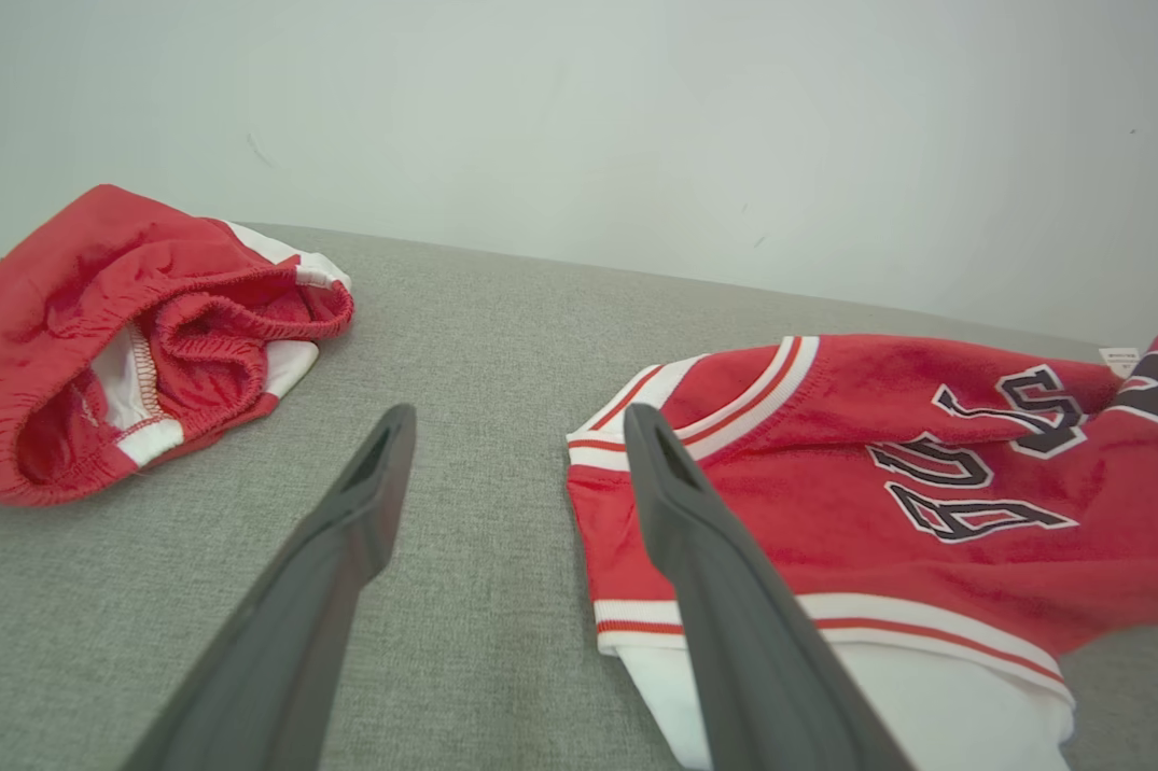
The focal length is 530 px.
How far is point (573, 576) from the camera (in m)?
0.174
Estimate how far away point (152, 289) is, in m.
0.201
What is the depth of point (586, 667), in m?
0.153
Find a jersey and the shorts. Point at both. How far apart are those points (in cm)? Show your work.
Jersey: at (847, 479), depth ≈ 21.2 cm
Shorts: at (93, 339), depth ≈ 18.1 cm
Gap across the image ≈ 29.2 cm
Depth gap = 21.2 - 18.1 = 3.1 cm
Straight-line distance = √(gap across the image² + depth gap²) = √(29.2² + 3.1²) = 29.4 cm
